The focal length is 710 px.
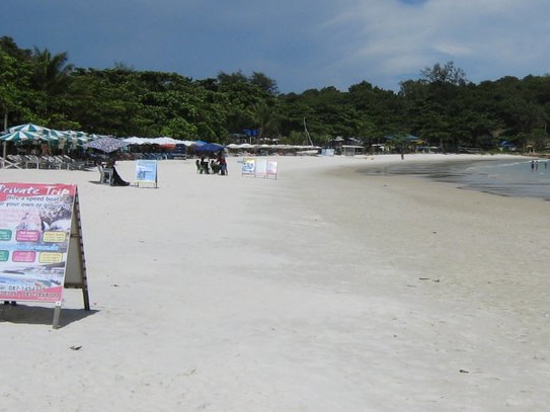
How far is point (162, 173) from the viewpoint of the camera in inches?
1518

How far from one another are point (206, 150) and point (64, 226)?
169 feet

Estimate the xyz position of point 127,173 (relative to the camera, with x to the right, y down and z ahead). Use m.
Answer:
(-7.54, -1.69, 37.54)

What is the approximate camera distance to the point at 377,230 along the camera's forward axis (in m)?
16.2

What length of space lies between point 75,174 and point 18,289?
1148 inches

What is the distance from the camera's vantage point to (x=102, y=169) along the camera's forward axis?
27953 millimetres

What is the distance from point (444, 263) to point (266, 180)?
2526cm

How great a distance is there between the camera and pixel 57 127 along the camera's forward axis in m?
52.4

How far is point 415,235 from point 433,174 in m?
41.4

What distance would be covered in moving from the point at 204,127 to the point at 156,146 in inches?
481

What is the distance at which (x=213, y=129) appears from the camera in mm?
77097

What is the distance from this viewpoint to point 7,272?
678 cm

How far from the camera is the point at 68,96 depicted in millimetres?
57496

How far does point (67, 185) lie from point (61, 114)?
166 feet

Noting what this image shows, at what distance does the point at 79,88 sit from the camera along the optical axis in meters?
60.2

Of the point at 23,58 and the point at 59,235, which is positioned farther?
the point at 23,58

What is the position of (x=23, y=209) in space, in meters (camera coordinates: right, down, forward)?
(-2.32, 0.02, 6.89)

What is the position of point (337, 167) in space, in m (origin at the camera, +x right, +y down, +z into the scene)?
(5.85, -3.57, 65.74)

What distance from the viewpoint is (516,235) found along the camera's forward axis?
16.0 m
